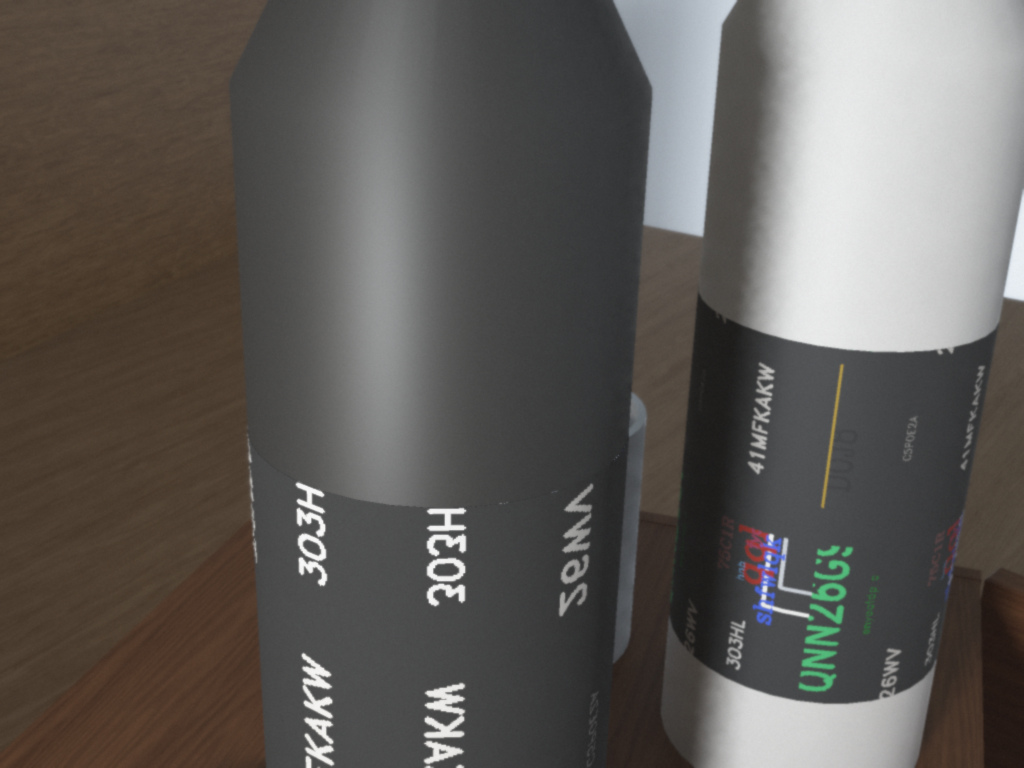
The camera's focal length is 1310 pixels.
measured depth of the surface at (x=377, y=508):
26.5 cm
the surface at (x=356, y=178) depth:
23.9 cm
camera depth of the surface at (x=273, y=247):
25.6 cm
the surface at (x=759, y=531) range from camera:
38.3 cm
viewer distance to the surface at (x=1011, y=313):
447.3 cm
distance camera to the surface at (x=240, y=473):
320.5 cm
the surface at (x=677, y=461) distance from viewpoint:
333.7 cm
